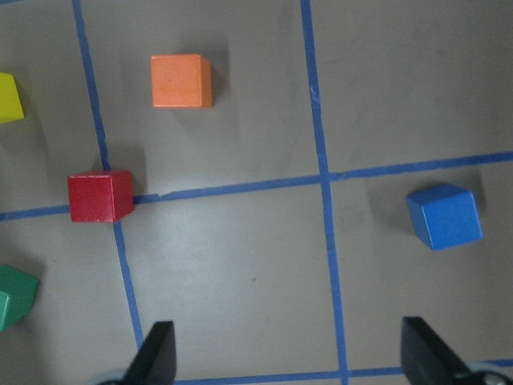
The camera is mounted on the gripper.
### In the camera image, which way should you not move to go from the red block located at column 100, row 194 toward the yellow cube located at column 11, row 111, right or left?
right

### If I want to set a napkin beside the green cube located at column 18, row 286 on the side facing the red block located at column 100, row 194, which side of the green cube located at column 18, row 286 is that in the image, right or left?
right

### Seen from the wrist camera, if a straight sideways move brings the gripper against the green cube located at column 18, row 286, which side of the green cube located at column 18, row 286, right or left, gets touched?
right

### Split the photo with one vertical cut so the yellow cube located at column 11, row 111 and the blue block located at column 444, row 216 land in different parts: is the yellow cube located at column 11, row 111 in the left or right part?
left

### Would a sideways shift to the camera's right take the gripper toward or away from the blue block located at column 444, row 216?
toward

